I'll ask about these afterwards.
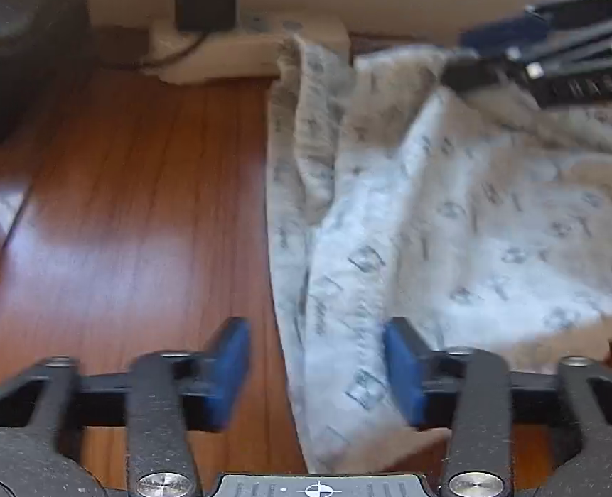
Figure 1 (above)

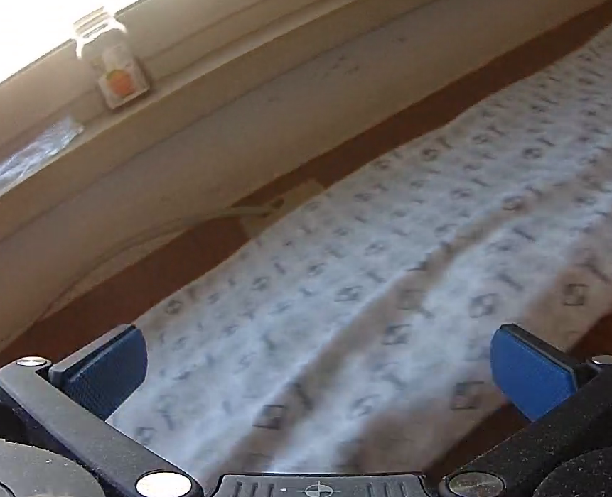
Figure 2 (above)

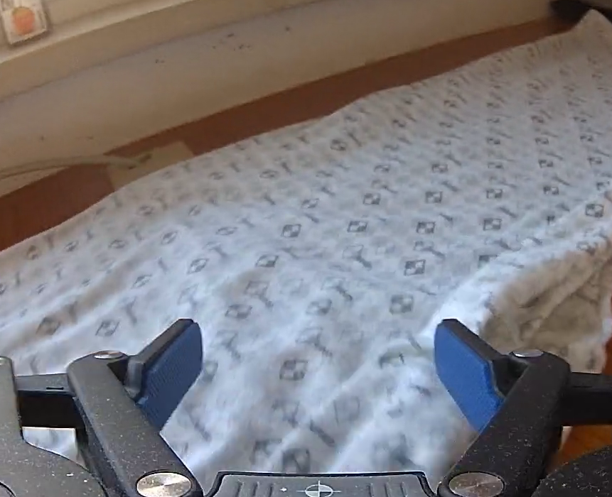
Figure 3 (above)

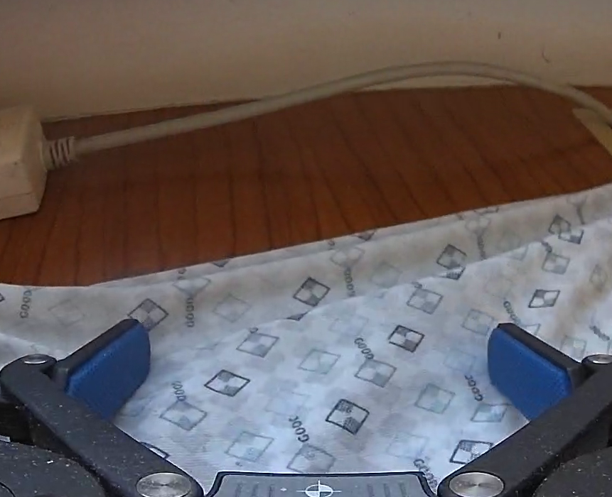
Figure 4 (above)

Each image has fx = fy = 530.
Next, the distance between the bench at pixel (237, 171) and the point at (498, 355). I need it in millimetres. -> About 141 mm.
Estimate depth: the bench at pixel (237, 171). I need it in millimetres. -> 229 mm, roughly.
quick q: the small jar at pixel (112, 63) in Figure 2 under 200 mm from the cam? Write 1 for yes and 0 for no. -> 0
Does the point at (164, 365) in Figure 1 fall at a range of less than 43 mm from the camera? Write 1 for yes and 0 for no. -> 0
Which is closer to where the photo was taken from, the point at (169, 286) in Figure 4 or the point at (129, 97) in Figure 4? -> The point at (169, 286) in Figure 4 is closer to the camera.
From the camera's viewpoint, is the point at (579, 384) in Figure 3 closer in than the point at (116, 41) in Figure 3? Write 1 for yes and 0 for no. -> 1
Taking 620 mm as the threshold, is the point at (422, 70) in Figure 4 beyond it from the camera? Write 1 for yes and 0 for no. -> 0
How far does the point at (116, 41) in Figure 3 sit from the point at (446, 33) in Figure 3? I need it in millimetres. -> They're about 382 mm apart.
